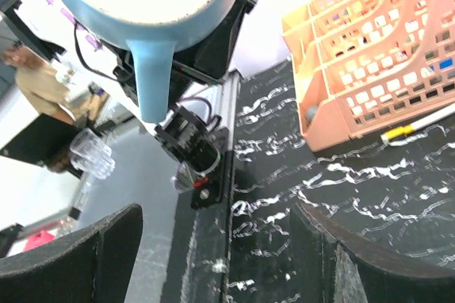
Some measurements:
(1) Left or right of the gripper: the big blue cup?
[A] left [B] right
Solution: A
(2) tcp to the big blue cup along the approach axis, how far
Solution: 1.4 cm.
